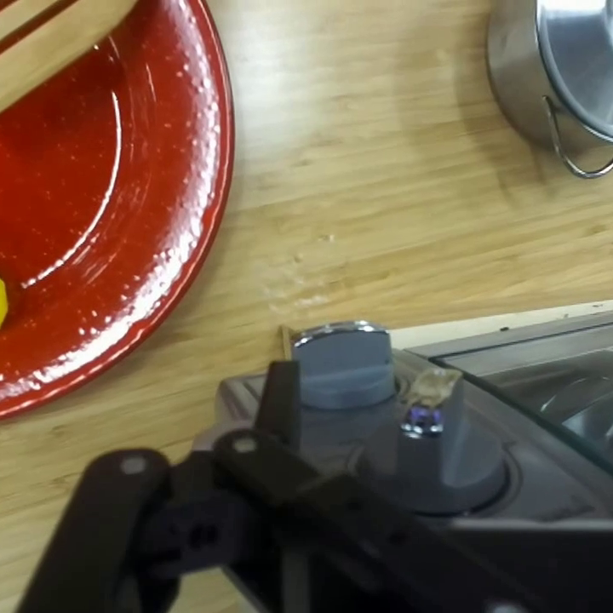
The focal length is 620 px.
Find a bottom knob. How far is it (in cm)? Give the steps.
Pixel: (345, 367)
Opposite edges: (335, 323), (343, 408)
Apparent size = sqrt((343 - 335)^2 + (408 - 323)^2) = 85 px
Actual size: about 2.7 cm
Depth = focal length * actual size / apparent size = 620 * 2.7 / 85 = 19.7 cm
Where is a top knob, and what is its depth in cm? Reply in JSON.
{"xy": [438, 452], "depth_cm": 14.0}
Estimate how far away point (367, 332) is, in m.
0.201
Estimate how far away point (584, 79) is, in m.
0.301
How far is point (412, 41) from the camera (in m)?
0.325
